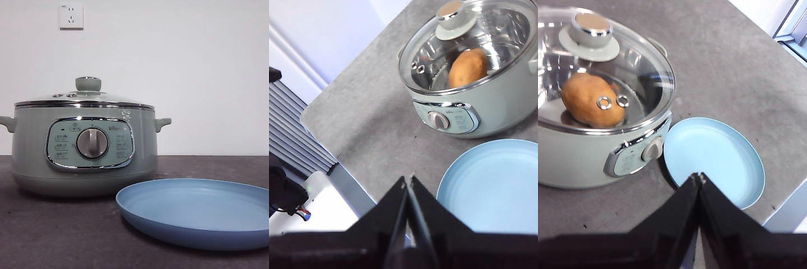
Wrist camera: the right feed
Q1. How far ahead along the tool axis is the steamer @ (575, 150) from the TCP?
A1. 0.157 metres

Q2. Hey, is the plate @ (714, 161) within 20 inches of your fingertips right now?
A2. yes

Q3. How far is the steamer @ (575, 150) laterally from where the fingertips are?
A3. left 0.136 metres

